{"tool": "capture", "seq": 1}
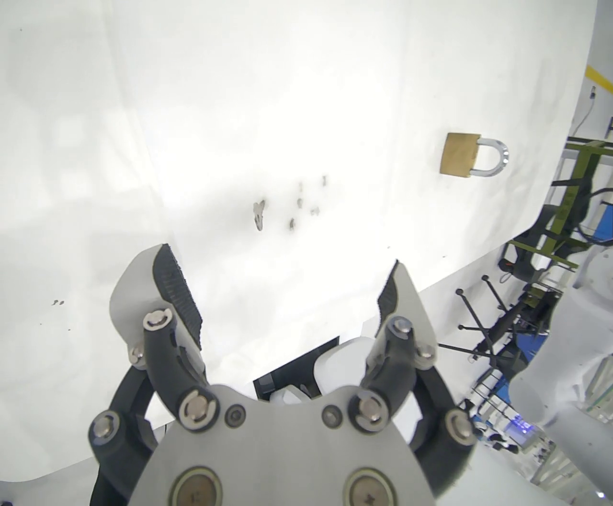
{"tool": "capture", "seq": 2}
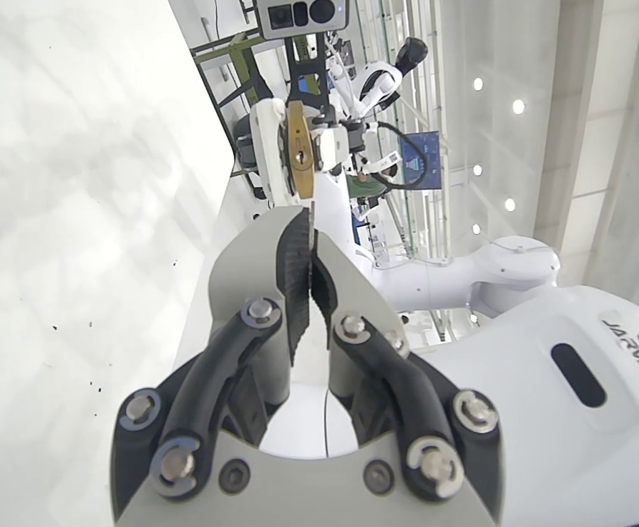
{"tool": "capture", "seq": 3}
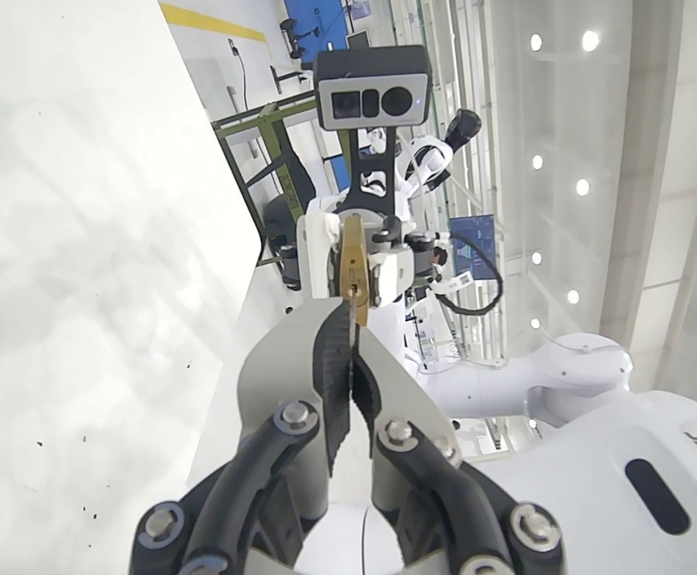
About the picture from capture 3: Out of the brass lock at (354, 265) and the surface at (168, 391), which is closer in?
The brass lock at (354, 265)
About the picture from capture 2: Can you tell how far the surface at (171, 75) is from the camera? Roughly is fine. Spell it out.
Forty-nine centimetres
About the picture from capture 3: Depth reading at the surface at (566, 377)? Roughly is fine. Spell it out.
Forty-nine centimetres
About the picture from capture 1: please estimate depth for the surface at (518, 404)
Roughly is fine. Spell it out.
Thirty-nine centimetres
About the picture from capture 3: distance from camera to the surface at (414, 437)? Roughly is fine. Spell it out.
Nine centimetres
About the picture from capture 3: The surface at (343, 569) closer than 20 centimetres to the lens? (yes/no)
No
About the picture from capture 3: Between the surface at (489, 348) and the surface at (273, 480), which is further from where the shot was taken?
The surface at (489, 348)
